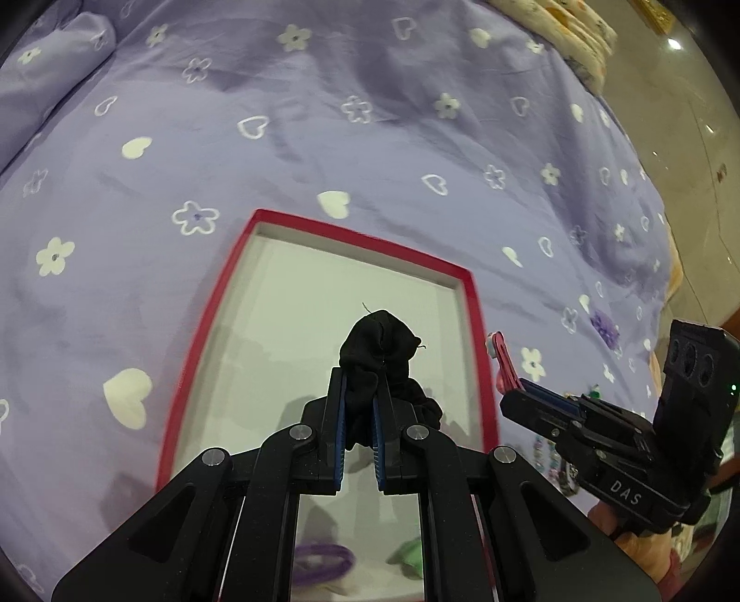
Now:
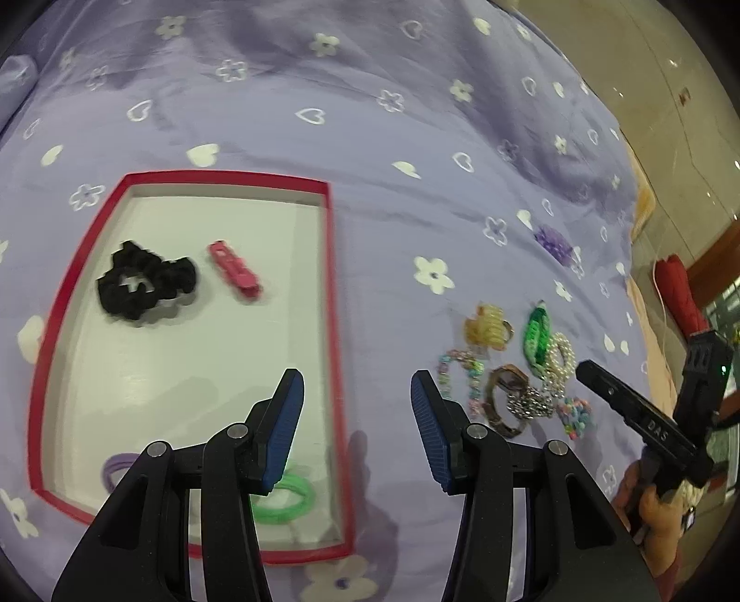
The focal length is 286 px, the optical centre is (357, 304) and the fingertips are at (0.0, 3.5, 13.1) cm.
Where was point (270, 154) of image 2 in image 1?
[403, 221]
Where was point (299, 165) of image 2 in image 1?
[429, 238]
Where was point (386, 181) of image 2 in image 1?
[500, 269]
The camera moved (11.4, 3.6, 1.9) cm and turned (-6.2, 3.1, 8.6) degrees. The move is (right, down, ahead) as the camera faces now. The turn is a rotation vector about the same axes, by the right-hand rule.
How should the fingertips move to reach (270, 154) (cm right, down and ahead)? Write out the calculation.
Same point in image 1: (403, 221)
Lens distortion: too large to triangulate
Estimated depth ~ 27.3 cm
Right of the camera ~ -9.5 cm
Down from the camera ~ -16.5 cm
From the fingertips = (right, down, depth) - fingertips = (-9.5, -16.5, 27.3) - (0.0, 3.5, 13.1) = (-9.5, -20.0, 14.2) cm
Between the fingers? no
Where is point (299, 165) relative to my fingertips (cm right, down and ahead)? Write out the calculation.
Same point in image 1: (429, 238)
Lens distortion: too large to triangulate
Estimated depth ~ 27.7 cm
Right of the camera ~ -6.2 cm
Down from the camera ~ -15.0 cm
From the fingertips = (right, down, depth) - fingertips = (-6.2, -15.0, 27.7) - (0.0, 3.5, 13.1) = (-6.2, -18.5, 14.6) cm
Between the fingers? no
